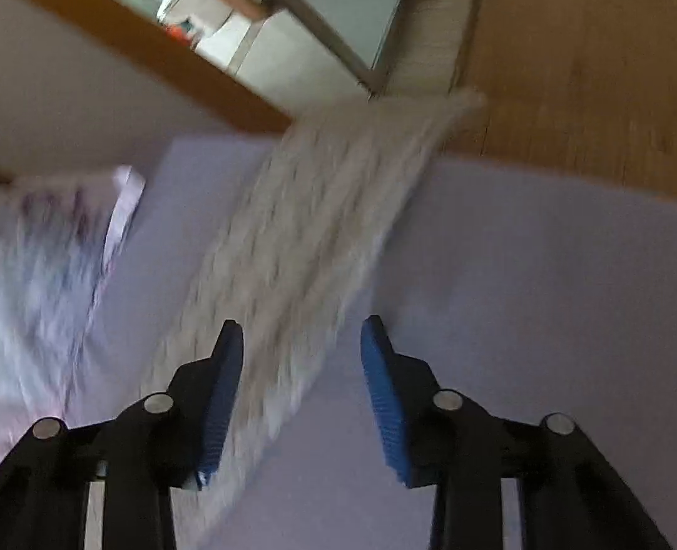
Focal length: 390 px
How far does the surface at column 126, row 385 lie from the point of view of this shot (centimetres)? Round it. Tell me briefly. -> Close to 21 cm.
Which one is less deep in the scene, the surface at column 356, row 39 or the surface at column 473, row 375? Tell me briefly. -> The surface at column 473, row 375, I think.
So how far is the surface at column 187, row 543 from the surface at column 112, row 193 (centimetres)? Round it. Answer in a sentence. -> The distance is about 26 cm.
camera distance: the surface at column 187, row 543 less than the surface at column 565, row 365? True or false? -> False
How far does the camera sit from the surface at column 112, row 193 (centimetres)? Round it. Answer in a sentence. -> I'd estimate 27 cm.
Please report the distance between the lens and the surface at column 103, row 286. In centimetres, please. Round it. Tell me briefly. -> About 27 cm.
